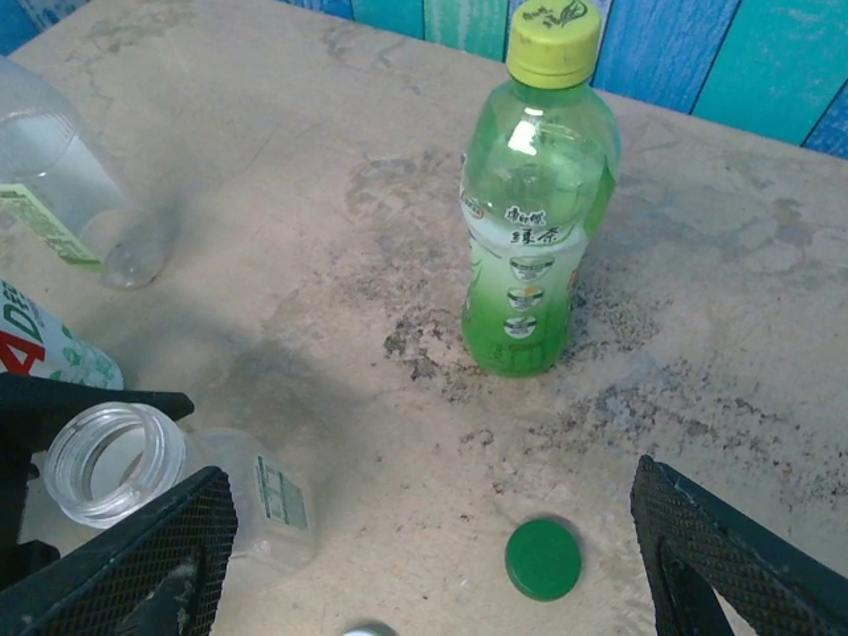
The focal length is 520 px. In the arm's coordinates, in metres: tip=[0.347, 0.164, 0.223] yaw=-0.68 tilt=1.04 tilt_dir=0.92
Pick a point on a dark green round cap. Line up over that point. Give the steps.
Dark green round cap: pixel (543, 558)
Spot straight below the gripper: (454, 587)
Error right in the image ≈ 0.048 m
Error up in the image ≈ 0.013 m
Image right, in the arm's axes = (cos(yaw), sin(yaw)) = (cos(-0.68), sin(-0.68)) = (0.778, -0.629)
Image up, in the arm's axes = (-sin(yaw), cos(yaw)) = (0.629, 0.778)
Move = error right × image right + error up × image up = 0.048 × (0.778, -0.629) + 0.013 × (0.629, 0.778) = (0.046, -0.020) m
New position = tip + move = (0.347, 0.164) + (0.046, -0.020) = (0.393, 0.144) m
Length of the move = √(0.046² + (-0.020)²) = 0.050 m
Lined up to begin with (within 0.02 m)? 0.050 ≥ 0.02, so no
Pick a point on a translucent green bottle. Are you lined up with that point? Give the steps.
Translucent green bottle: pixel (535, 252)
Spot straight below the gripper: (454, 587)
Error right in the image ≈ 0.040 m
Error up in the image ≈ 0.115 m
Image right, in the arm's axes = (cos(yaw), sin(yaw)) = (cos(-0.68), sin(-0.68)) = (0.778, -0.629)
Image up, in the arm's axes = (-sin(yaw), cos(yaw)) = (0.629, 0.778)
Move = error right × image right + error up × image up = 0.040 × (0.778, -0.629) + 0.115 × (0.629, 0.778) = (0.103, 0.064) m
New position = tip + move = (0.347, 0.164) + (0.103, 0.064) = (0.450, 0.228) m
Length of the move = √(0.103² + 0.064²) = 0.121 m
Lined up (within 0.02 m)? 0.121 ≥ 0.02, so no
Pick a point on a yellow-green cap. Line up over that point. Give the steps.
Yellow-green cap: pixel (555, 36)
Spot straight below the gripper: (454, 587)
Error right in the image ≈ 0.039 m
Error up in the image ≈ 0.135 m
Image right, in the arm's axes = (cos(yaw), sin(yaw)) = (cos(-0.68), sin(-0.68)) = (0.778, -0.629)
Image up, in the arm's axes = (-sin(yaw), cos(yaw)) = (0.629, 0.778)
Move = error right × image right + error up × image up = 0.039 × (0.778, -0.629) + 0.135 × (0.629, 0.778) = (0.115, 0.080) m
New position = tip + move = (0.347, 0.164) + (0.115, 0.080) = (0.462, 0.244) m
Length of the move = √(0.115² + 0.080²) = 0.140 m
Lined up to begin with (within 0.02 m)? 0.140 ≥ 0.02, so no
